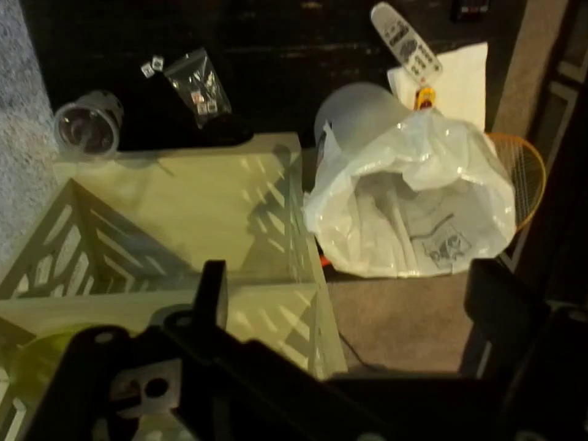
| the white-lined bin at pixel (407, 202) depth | 63.5 centimetres |
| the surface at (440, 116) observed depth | 52.6 centimetres |
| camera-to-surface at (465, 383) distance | 10.0 centimetres |
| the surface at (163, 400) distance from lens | 11.3 centimetres |
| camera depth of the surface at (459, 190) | 61.9 centimetres |
